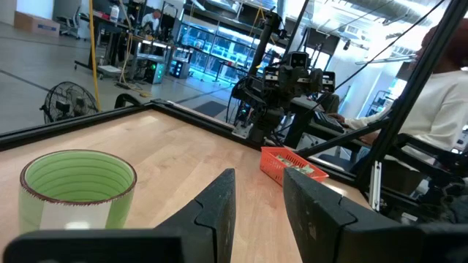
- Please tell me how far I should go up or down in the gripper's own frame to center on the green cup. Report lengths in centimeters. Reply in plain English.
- The gripper's vertical error to the green cup, expressed in its own frame, is 7.3 centimeters down.
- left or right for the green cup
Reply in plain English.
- Relative to the end effector, the green cup falls on the left.
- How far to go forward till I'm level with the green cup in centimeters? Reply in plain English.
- Measured along the approach axis, the fingertips are short of the green cup by 11.2 centimeters.
